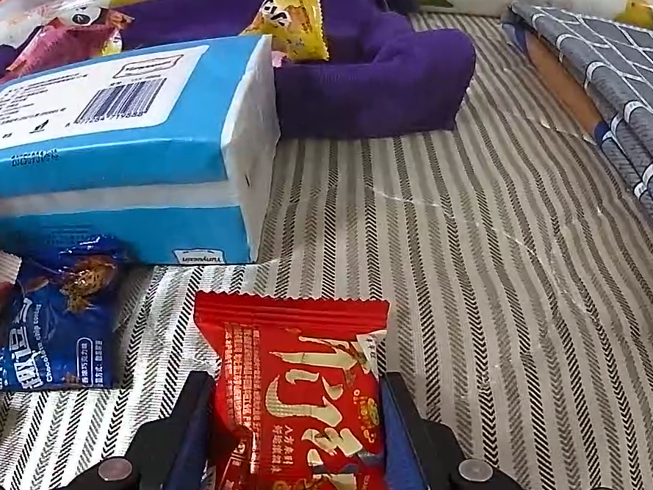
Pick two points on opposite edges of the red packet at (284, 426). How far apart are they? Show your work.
True size ≈ 3.9 cm
Opposite edges: (213, 424), (383, 429)
Size in pixels = sqrt((383 - 213)^2 + (429 - 424)^2) = 170 px
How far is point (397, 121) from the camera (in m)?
0.208
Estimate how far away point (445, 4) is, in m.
0.340
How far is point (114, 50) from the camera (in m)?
0.241
